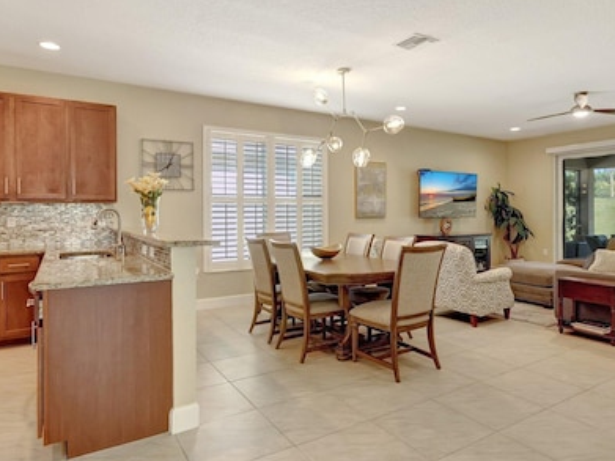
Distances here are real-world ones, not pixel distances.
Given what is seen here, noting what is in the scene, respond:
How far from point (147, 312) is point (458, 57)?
3.52 m

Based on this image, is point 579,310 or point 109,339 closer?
point 109,339

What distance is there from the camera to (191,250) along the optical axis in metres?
2.74

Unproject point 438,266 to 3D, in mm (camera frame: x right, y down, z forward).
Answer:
(1070, 291, 3436)

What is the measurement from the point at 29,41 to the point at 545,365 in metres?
5.28

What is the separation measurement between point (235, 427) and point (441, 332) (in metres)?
2.66

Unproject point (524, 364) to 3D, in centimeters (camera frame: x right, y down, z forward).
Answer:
(186, 114, 358)

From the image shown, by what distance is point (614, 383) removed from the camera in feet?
10.4

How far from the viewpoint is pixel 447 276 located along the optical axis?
16.0 feet

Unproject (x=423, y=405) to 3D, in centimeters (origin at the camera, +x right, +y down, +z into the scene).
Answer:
(79, 117, 289)

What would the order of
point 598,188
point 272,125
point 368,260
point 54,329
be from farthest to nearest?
point 598,188 → point 272,125 → point 368,260 → point 54,329

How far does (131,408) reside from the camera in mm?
2568

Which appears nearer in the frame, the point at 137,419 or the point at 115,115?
the point at 137,419

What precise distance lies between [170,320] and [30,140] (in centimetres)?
300

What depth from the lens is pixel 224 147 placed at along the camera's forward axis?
580cm

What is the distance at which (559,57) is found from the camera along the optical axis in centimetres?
397

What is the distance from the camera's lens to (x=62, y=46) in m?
4.02

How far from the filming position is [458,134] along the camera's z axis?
8.20m

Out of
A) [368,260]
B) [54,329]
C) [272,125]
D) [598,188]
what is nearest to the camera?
[54,329]

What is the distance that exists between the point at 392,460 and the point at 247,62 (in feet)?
12.0

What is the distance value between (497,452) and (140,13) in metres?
3.78

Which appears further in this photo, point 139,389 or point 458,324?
point 458,324

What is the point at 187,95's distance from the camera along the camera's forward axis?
218 inches
